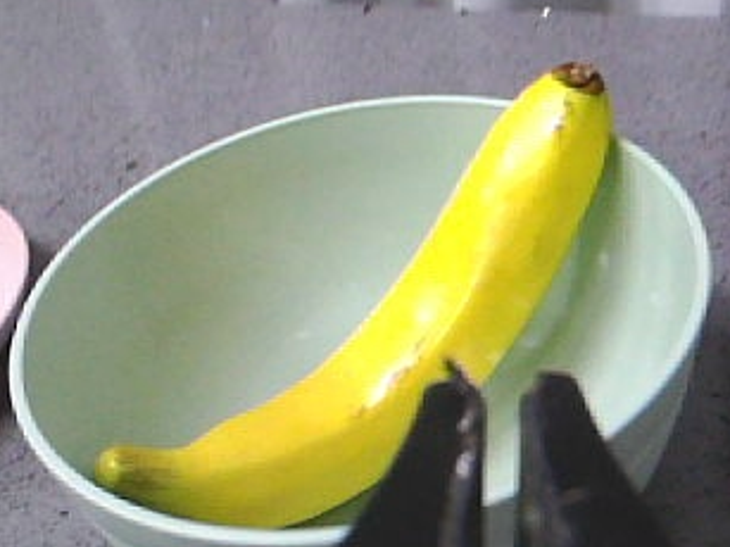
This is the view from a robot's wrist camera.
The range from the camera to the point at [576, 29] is 64.8 centimetres.
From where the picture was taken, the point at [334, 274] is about 42.8 centimetres away.
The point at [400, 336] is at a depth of 37.1 centimetres.
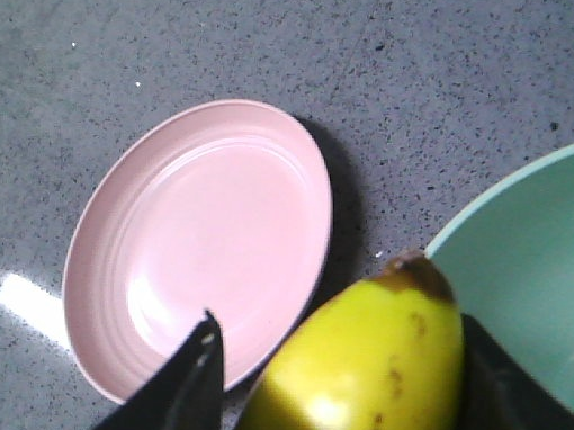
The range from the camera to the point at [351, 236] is 30.9 centimetres.
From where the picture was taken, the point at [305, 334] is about 9.5 centimetres away.
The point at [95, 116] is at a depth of 47.6 centimetres.
